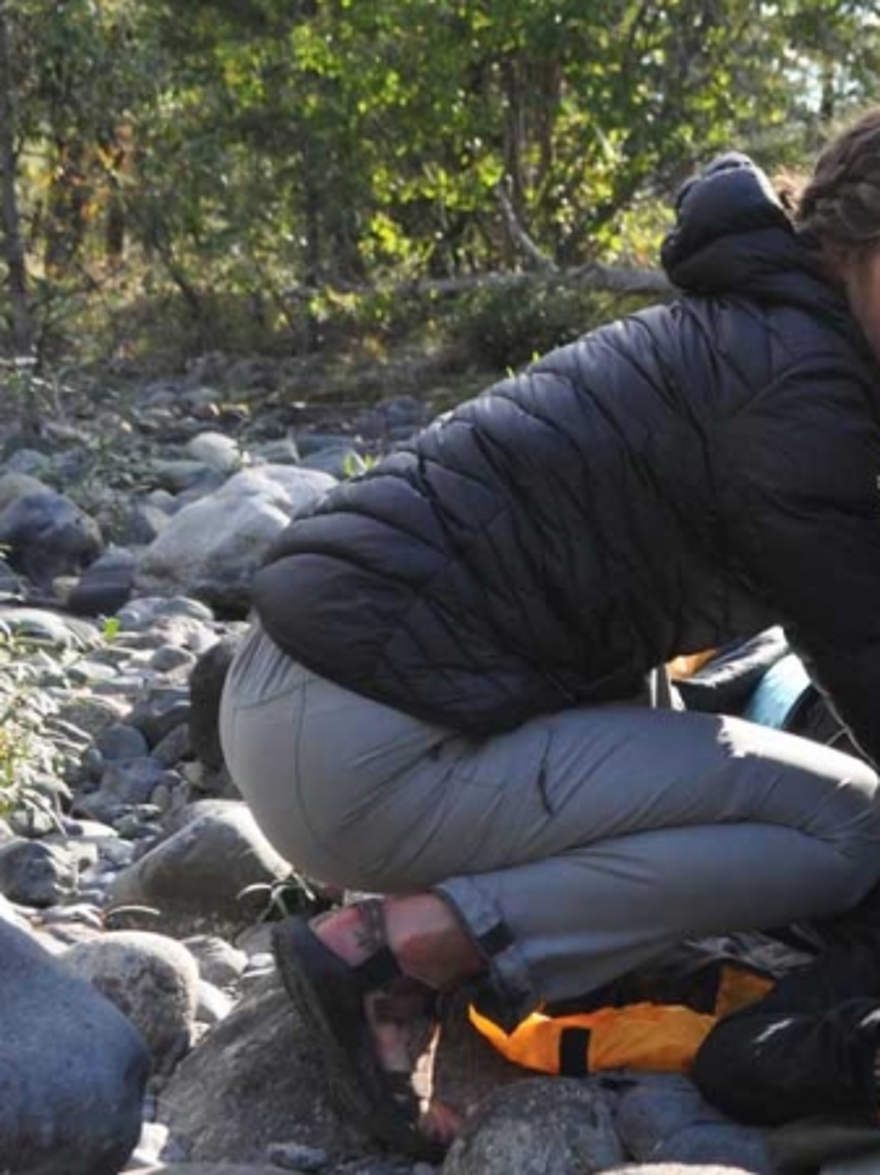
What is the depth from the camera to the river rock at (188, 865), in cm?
477.3
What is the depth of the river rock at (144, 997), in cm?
395.9
